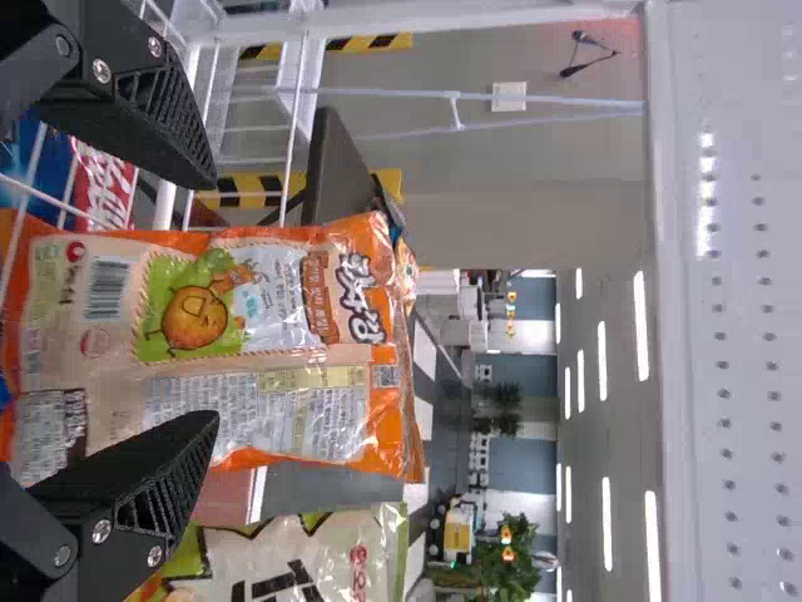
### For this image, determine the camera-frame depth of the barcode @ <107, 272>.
252 mm

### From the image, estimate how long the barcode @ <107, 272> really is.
32 mm

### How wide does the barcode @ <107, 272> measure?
17 mm

